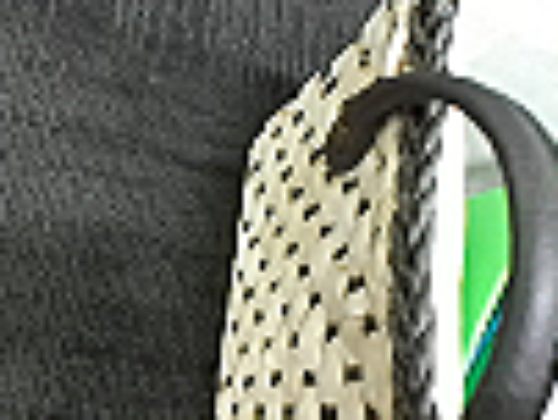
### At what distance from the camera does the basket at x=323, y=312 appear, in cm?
approximately 18.7cm

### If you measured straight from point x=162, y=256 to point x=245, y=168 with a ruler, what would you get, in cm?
approximately 8.6cm

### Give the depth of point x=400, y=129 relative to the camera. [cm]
approximately 17.3cm

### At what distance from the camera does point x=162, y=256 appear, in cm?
approximately 28.6cm

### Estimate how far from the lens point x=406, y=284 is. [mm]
approximately 151mm

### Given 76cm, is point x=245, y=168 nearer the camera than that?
yes

